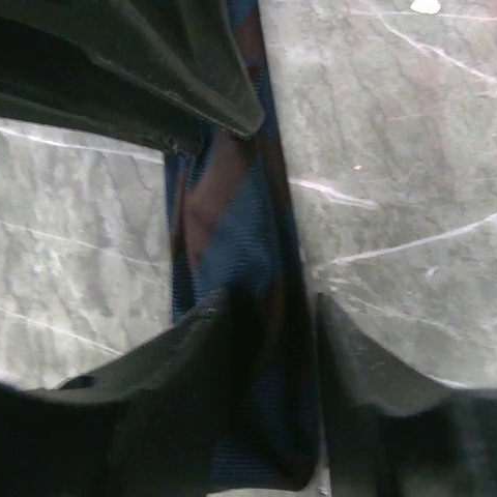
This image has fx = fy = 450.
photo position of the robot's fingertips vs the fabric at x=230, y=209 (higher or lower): lower
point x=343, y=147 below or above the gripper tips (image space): above
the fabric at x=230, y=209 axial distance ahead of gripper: 3.0 cm
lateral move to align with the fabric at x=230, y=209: 1.6 cm to the left
